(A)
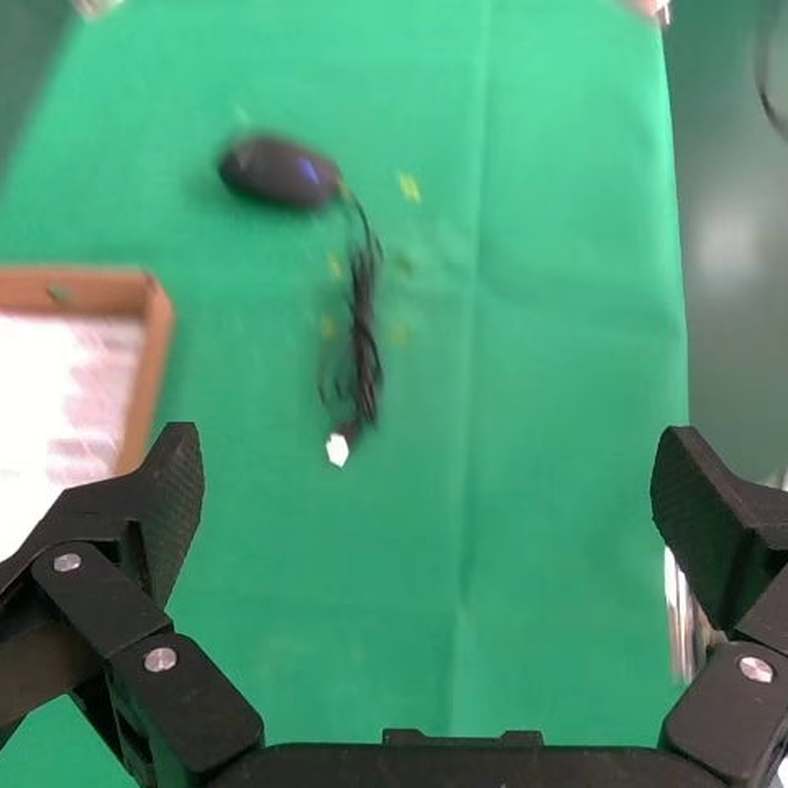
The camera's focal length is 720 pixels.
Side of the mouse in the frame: left.
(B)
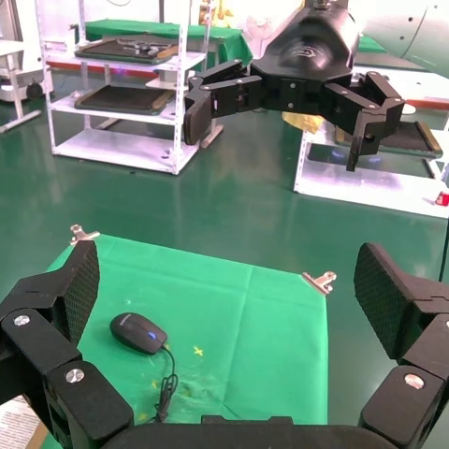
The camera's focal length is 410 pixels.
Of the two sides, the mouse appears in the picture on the left.
